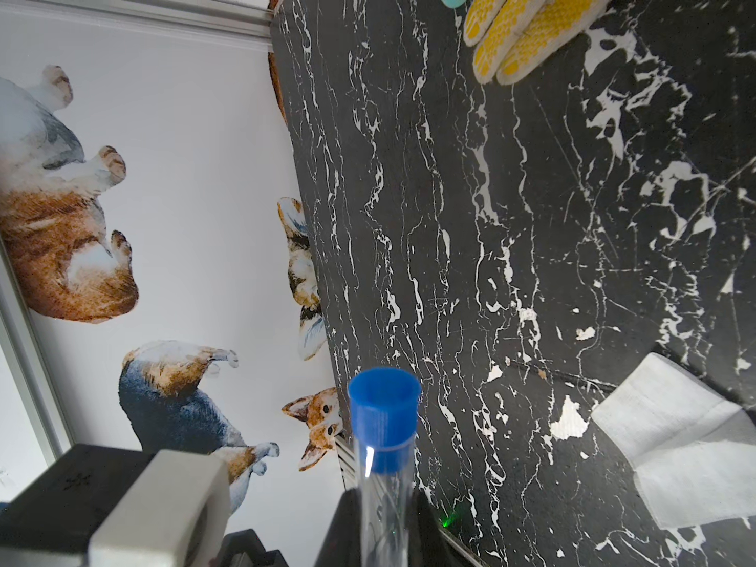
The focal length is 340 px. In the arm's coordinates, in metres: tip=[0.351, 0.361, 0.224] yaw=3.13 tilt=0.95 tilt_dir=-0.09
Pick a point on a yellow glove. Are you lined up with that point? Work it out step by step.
Yellow glove: at (521, 30)
Where the gripper would land, going straight down: (673, 319)
Offset right in the picture ~ -0.120 m
Offset up in the picture ~ 0.154 m
Picture right, in the arm's axes = (cos(yaw), sin(yaw)) = (cos(3.13), sin(3.13)) = (-1.000, 0.012)
Picture up, in the arm's axes = (-sin(yaw), cos(yaw)) = (-0.012, -1.000)
Move = offset right * picture right + offset up * picture up = -0.120 * (-1.000, 0.012) + 0.154 * (-0.012, -1.000) = (0.118, -0.155) m
New position = tip + move = (0.351, 0.361) + (0.118, -0.155) = (0.469, 0.206) m
Length of the move = sqrt(0.118**2 + (-0.155)**2) = 0.195 m
Lined up (within 0.02 m)? 0.195 >= 0.02, so no
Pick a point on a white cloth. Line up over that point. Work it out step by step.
White cloth: at (709, 470)
Where the gripper would land, going straight down: (673, 319)
Offset right in the picture ~ 0.040 m
Offset up in the picture ~ -0.069 m
Picture right, in the arm's axes = (cos(yaw), sin(yaw)) = (cos(3.13), sin(3.13)) = (-1.000, 0.012)
Picture up, in the arm's axes = (-sin(yaw), cos(yaw)) = (-0.012, -1.000)
Move = offset right * picture right + offset up * picture up = 0.040 * (-1.000, 0.012) + (-0.069) * (-0.012, -1.000) = (-0.039, 0.069) m
New position = tip + move = (0.351, 0.361) + (-0.039, 0.069) = (0.312, 0.430) m
Length of the move = sqrt((-0.039)**2 + 0.069**2) = 0.079 m
Lined up before moving (within 0.02 m)? 0.079 >= 0.02, so no
